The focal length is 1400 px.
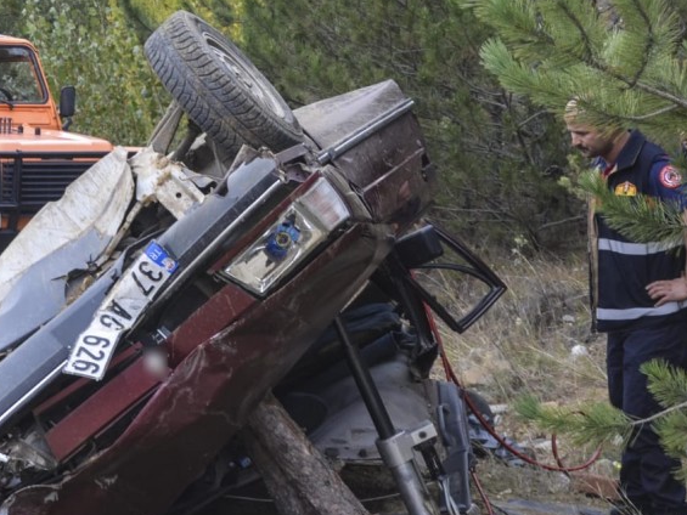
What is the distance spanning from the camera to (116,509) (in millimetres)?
4339

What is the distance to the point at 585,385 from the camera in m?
7.38

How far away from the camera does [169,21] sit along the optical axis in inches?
197

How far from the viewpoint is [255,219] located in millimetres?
4161

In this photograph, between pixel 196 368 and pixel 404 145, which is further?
pixel 404 145

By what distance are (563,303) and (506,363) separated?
100cm

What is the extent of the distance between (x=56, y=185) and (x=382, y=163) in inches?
169

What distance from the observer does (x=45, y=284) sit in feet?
15.3

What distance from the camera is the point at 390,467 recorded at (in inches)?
186

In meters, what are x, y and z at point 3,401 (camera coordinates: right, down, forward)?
(-1.01, 0.43, 4.12)

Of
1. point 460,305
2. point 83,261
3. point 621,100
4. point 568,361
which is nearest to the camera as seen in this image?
point 621,100

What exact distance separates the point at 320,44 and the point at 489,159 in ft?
4.29

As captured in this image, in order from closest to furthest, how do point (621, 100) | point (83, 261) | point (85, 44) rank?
1. point (621, 100)
2. point (83, 261)
3. point (85, 44)

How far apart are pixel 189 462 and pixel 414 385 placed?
4.02 feet

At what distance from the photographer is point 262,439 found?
15.0ft

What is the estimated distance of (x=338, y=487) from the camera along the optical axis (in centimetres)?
461

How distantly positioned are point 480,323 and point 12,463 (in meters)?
4.93

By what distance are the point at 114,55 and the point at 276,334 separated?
34.4 ft

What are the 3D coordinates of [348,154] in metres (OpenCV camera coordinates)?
(0.02, -0.34, 4.68)

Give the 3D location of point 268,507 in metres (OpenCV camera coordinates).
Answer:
(-0.28, 0.93, 5.29)

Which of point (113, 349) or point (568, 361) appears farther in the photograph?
point (568, 361)

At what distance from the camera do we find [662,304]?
5.08 metres

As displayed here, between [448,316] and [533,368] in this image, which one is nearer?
[448,316]
